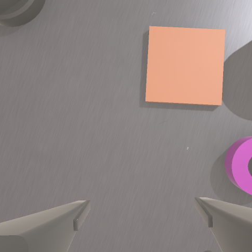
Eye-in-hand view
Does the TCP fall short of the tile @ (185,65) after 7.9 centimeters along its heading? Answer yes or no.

yes

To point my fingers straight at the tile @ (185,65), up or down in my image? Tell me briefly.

Up, in the image.

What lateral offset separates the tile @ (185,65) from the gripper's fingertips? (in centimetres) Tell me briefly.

5.4 centimeters right, roughly.

